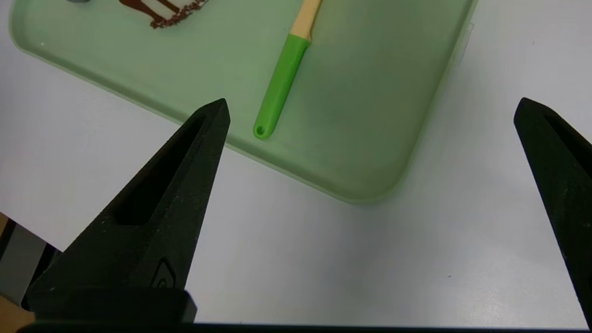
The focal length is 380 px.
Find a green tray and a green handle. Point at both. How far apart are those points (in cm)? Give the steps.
Green tray: at (395, 12), depth: about 26.1 cm
Green handle: at (295, 47), depth: about 26.3 cm
Gap across the image: about 7.4 cm
Depth gap = 26.3 - 26.1 = 0.2 cm
Total distance = sqrt(gap across the image^2 + depth gap^2) = sqrt(7.4^2 + 0.2^2) = 7.4 cm
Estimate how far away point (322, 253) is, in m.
0.258
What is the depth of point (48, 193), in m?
0.322
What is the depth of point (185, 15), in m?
0.298
